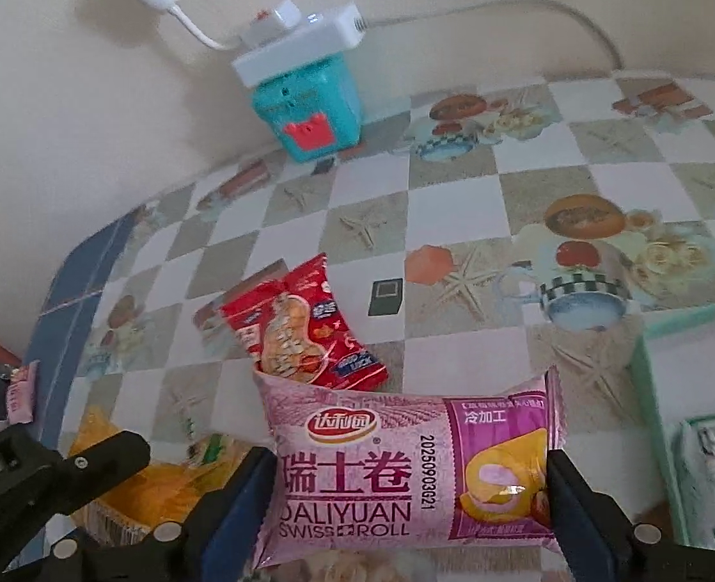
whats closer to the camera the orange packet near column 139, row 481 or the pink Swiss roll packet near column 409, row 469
Should be the pink Swiss roll packet.
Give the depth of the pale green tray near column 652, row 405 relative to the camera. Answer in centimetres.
Approximately 12.4 centimetres.
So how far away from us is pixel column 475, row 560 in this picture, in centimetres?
Roughly 13.4 centimetres.
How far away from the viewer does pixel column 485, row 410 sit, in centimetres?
The depth is 9.7 centimetres.
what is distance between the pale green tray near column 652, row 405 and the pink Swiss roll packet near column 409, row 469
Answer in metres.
0.115 metres
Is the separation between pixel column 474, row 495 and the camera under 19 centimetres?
Yes
